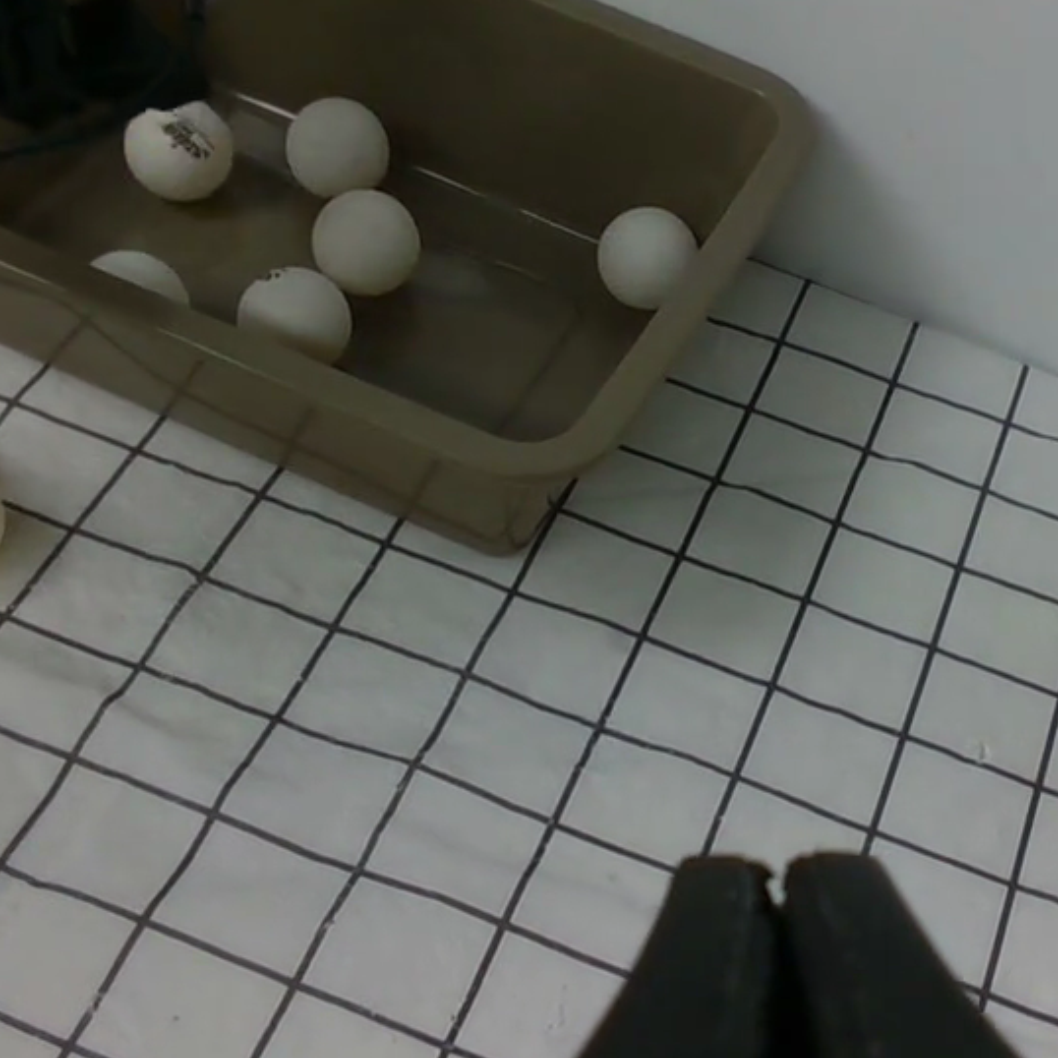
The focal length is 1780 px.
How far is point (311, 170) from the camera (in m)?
0.705
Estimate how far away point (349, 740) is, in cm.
57.2
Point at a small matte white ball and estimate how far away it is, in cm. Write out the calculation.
Position in the image: (335, 136)
Edge pixels: (288, 148), (390, 148)
Size in the image = 390 - 288 = 102 px
Actual size ≈ 4.0 cm
Distance = focal length · actual size / size in the image = 1780 · 4.0 / 102 = 69.8 cm
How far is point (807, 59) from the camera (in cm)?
66.5
